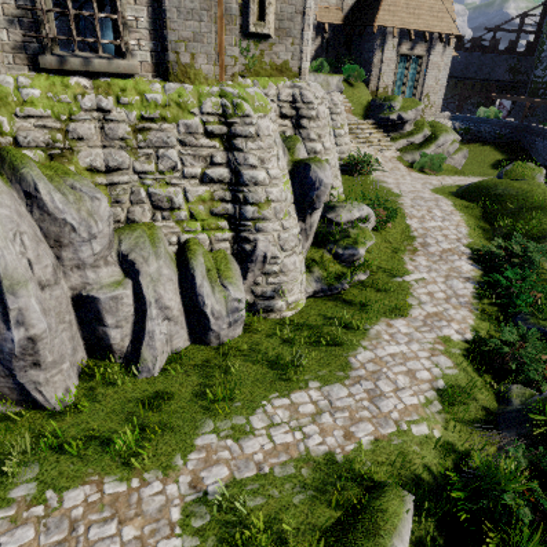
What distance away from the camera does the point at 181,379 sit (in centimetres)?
888

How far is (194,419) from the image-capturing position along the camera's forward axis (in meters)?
7.97

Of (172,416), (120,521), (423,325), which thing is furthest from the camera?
(423,325)

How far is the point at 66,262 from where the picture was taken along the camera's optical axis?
27.6 feet

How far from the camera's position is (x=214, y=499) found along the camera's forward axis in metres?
6.53

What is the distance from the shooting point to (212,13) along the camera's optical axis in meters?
9.20

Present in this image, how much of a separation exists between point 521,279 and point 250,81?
386 inches

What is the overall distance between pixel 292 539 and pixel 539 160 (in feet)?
110

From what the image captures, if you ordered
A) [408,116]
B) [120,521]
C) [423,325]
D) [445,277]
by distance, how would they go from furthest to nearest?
[408,116] → [445,277] → [423,325] → [120,521]

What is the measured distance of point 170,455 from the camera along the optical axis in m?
7.25

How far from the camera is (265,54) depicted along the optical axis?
12957mm

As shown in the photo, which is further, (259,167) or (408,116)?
(408,116)

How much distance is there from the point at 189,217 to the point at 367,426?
230 inches

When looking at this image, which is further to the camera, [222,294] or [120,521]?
[222,294]

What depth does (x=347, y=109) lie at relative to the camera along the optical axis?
2801 cm

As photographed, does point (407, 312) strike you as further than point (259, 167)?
Yes

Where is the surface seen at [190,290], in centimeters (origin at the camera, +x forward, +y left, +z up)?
(965, 177, -38)

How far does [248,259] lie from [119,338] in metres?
3.33

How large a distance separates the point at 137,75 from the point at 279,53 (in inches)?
207

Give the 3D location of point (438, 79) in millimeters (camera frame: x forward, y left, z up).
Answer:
(32384, -12065, 14018)

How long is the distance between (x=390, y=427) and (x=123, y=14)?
923 centimetres

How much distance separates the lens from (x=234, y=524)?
243 inches

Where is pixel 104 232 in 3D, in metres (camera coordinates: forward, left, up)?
(8.63, 3.20, 0.76)
